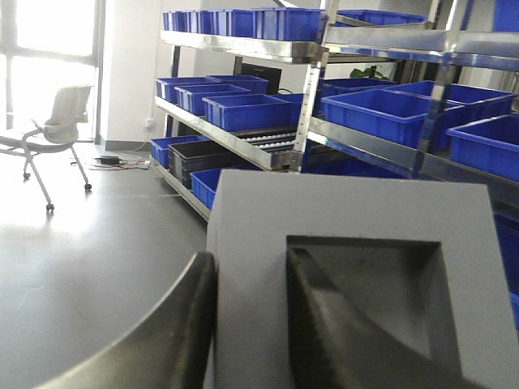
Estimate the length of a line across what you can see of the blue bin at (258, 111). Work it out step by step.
Actual size ≈ 51.6 cm
Opposite edges: (206, 115), (288, 110)
Size in pixels = sqrt((288 - 206)^2 + (115 - 110)^2) = 82 px
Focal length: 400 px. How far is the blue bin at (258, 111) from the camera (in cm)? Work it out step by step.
Depth = focal length * actual size / size in pixels = 400 * 51.6 / 82 = 251.7 cm
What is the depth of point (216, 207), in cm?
12.2
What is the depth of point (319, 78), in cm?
185.2
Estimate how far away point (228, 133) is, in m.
2.334
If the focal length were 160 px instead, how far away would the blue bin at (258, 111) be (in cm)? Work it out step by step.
Depth = focal length * actual size / size in pixels = 160 * 51.6 / 82 = 100.7 cm
